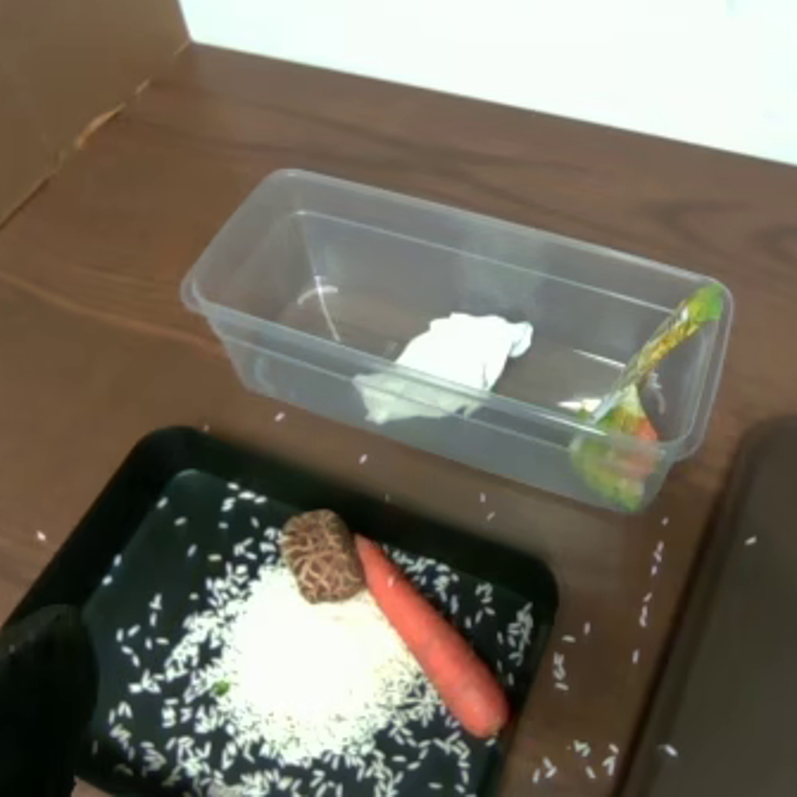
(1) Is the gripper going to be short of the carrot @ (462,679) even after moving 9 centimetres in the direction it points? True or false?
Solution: True.
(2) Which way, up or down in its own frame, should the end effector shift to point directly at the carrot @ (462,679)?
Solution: Down.
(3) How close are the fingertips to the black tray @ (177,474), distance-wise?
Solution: 44.0 centimetres.
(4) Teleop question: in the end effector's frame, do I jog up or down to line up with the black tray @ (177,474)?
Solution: Down.
